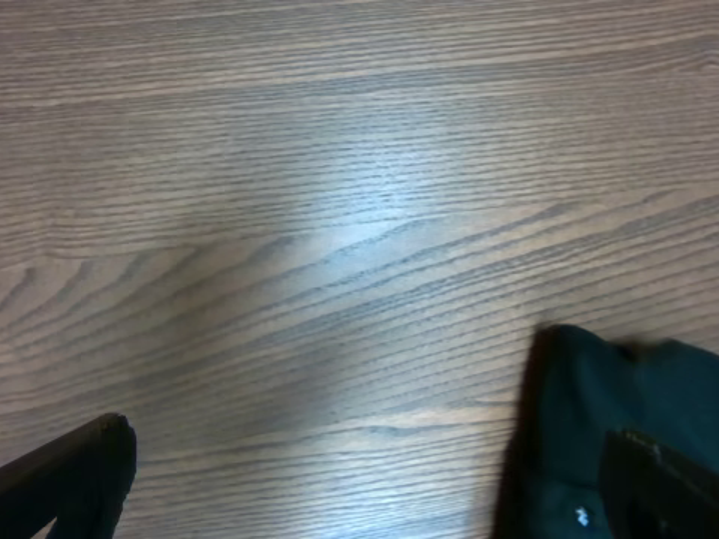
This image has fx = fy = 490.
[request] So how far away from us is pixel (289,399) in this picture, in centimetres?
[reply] Pixel (289,399) sits about 30.1 cm away.
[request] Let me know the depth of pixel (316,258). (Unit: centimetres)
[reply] It's about 30.0 cm away.
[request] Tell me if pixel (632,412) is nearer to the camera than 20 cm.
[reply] no
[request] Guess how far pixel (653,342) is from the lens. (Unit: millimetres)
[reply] Around 330 mm.
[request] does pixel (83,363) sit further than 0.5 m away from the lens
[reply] no
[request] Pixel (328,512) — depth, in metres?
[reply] Maybe 0.307 m.
